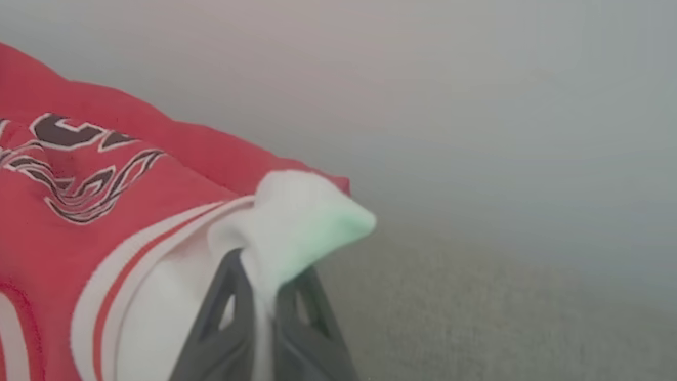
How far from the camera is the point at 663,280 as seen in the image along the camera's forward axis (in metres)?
0.46

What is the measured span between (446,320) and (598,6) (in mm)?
206

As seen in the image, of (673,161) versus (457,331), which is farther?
(673,161)

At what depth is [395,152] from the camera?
445mm

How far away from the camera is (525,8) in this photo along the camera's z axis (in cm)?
32.8

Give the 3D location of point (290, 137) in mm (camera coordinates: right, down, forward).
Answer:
(-43, -47, 452)

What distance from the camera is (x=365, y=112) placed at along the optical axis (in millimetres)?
416

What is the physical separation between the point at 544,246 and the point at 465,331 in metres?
0.22

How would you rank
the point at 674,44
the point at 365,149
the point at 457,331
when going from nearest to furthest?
the point at 457,331 < the point at 674,44 < the point at 365,149

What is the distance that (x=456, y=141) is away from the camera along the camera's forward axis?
424 millimetres

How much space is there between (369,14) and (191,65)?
0.509 ft

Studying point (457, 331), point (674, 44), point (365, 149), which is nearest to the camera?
point (457, 331)

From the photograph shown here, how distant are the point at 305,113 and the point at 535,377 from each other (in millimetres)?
257

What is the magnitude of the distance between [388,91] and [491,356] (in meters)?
0.21

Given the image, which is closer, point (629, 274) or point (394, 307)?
point (394, 307)

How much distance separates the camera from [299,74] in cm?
39.8

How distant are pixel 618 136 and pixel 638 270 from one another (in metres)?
0.13

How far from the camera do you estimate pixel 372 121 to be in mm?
422

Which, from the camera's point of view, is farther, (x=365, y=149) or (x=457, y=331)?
(x=365, y=149)

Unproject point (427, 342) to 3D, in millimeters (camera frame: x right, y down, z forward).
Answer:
(42, 74, 260)

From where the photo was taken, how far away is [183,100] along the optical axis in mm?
441

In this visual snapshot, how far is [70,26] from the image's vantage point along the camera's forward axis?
15.65 inches

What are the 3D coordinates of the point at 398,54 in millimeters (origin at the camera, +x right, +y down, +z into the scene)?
(42, -97, 369)
